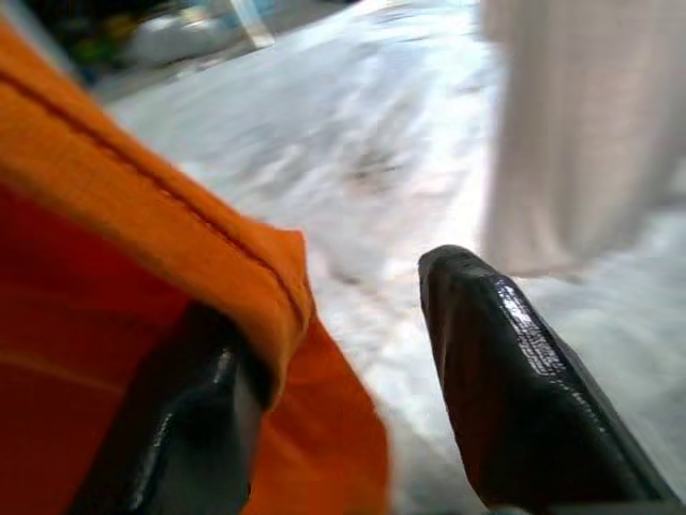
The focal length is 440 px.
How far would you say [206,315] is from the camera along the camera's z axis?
0.207 feet

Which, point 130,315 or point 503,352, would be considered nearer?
point 503,352

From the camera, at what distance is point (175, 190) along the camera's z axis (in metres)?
0.06

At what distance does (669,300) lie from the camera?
0.77 m

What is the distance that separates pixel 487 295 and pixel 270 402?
3.9 centimetres

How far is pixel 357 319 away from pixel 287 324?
0.80 m

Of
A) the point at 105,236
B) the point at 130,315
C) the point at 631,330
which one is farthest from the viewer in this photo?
the point at 631,330

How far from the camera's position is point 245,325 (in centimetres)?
6.4

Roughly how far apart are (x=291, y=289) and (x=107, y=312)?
1.56 inches

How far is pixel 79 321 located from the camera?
83mm

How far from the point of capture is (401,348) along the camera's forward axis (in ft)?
2.63

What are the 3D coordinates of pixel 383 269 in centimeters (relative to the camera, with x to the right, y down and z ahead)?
(8.2, 3.4, 90.6)

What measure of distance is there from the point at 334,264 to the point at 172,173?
2.871ft

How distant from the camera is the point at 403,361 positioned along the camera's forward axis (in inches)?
31.05

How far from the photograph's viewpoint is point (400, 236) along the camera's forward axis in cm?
94.7

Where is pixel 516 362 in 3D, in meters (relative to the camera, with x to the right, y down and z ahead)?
(0.024, 0.015, 0.061)

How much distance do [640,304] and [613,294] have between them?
0.145 feet

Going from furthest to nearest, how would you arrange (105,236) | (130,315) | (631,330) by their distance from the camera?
(631,330) → (130,315) → (105,236)

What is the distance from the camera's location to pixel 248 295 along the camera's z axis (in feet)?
0.21

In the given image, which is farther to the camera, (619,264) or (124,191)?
(619,264)

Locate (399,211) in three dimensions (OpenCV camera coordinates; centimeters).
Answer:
(12.6, -9.4, 98.9)

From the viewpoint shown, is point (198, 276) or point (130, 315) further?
point (130, 315)
